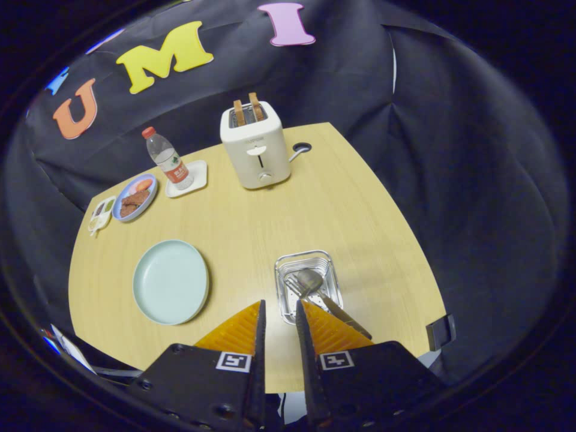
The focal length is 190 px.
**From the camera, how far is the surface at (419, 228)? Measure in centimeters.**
The camera is 73.9 cm from the surface at (419, 228).

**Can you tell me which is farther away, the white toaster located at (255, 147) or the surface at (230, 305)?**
The farther one is the white toaster located at (255, 147).

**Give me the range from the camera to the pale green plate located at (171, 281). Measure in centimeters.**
32.9 cm.

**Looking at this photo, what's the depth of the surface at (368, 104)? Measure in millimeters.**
About 623 mm from the camera.

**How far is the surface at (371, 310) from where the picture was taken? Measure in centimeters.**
26.0 cm.

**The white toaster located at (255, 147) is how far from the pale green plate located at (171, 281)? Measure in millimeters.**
Estimated: 358 mm.

